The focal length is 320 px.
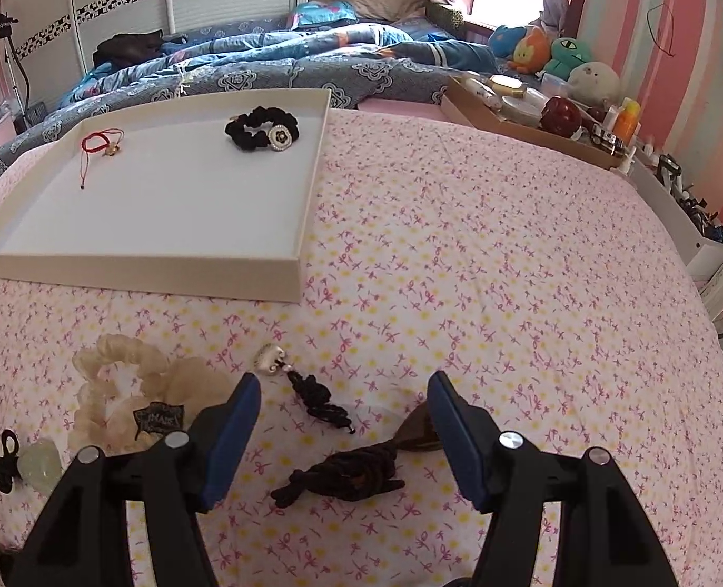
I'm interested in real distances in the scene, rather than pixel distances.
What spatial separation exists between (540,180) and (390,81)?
1.432 feet

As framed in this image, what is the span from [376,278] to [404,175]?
0.11 m

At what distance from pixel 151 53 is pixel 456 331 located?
229.6 cm

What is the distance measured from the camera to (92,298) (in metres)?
0.15

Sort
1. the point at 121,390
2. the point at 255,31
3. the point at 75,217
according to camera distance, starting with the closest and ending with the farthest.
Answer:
the point at 121,390 → the point at 75,217 → the point at 255,31

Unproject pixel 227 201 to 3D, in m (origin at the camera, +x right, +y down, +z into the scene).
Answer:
(-0.095, -0.066, 0.212)

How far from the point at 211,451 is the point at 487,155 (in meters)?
0.33

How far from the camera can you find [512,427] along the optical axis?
0.14 metres

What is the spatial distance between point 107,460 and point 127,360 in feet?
0.23

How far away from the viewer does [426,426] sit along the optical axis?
13.0 cm

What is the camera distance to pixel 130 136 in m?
0.28

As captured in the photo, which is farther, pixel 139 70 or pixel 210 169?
pixel 139 70

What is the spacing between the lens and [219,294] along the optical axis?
6.33 inches

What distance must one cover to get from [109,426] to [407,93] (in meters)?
0.70

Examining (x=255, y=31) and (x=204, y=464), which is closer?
(x=204, y=464)

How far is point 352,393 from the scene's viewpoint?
0.470 ft

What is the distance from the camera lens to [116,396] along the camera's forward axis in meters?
0.12

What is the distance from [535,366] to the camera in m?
0.16

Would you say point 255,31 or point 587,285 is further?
point 255,31

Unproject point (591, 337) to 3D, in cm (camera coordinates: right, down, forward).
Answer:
(15.2, 2.9, 17.4)

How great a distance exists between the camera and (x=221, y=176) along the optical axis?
229mm

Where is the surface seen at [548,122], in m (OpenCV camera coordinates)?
(0.309, -0.274, 0.409)

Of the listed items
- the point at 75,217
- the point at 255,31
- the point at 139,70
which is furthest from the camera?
the point at 255,31
